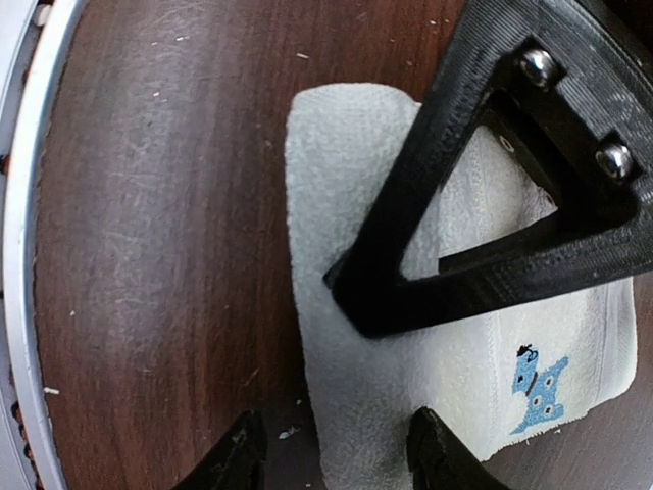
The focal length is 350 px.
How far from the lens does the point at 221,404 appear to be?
9.9cm

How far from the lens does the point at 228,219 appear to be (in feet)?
0.307

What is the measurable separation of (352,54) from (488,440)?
0.489 feet

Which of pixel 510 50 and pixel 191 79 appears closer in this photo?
pixel 510 50

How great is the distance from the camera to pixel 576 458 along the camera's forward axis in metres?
0.166

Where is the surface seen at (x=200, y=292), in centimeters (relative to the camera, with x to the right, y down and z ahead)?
(-3.8, 1.4, 9.4)

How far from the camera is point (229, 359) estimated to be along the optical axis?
98 millimetres

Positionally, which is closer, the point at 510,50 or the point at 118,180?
the point at 510,50

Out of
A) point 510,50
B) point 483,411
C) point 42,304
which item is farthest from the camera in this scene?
point 483,411

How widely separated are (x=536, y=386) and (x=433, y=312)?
3.66 inches

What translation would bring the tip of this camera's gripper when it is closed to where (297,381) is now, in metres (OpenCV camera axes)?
(-0.013, -0.010, 0.013)

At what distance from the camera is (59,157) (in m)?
0.078

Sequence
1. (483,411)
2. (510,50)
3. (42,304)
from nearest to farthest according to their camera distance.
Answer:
1. (510,50)
2. (42,304)
3. (483,411)

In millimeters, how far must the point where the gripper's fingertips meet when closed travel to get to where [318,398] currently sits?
11

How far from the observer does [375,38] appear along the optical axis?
3.82 inches

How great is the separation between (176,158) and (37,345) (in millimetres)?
78

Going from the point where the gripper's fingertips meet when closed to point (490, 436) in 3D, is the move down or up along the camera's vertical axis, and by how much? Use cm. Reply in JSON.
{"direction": "down", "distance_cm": 2.3}

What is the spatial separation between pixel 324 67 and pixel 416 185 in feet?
0.181

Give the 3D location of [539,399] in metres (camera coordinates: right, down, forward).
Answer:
(0.089, 0.067, 0.119)

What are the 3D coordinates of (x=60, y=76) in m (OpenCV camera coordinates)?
(-0.082, -0.051, 0.074)

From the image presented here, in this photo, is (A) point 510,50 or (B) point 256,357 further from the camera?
(B) point 256,357

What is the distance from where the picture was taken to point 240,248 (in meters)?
0.095

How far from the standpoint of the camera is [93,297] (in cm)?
8.6

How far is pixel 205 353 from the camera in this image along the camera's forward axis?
9.6 cm

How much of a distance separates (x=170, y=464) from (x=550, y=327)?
15.3 centimetres

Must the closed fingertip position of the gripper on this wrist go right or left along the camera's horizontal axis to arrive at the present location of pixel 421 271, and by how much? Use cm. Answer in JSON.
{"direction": "right", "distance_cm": 2.2}

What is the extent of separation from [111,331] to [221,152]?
2.49 inches
